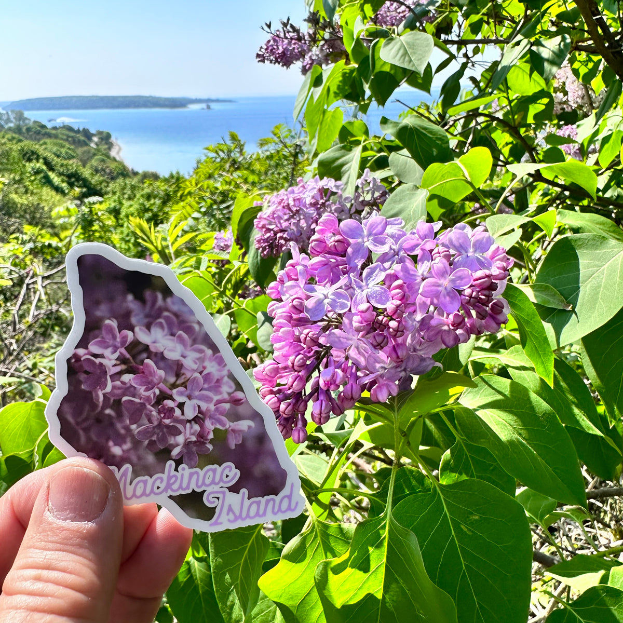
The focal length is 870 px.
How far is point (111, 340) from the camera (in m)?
0.188
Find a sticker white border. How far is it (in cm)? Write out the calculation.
Location: (217, 342)
Endpoints: (65, 259), (282, 516)
Size in the image = sqrt((282 - 65)**2 + (516 - 259)**2) = 336 px
Actual size ~ 7.3 cm
Depth = focal length * actual size / size in the image = 870 * 7.3 / 336 = 18.9 cm
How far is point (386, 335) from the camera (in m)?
0.185
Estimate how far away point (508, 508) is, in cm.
18.4
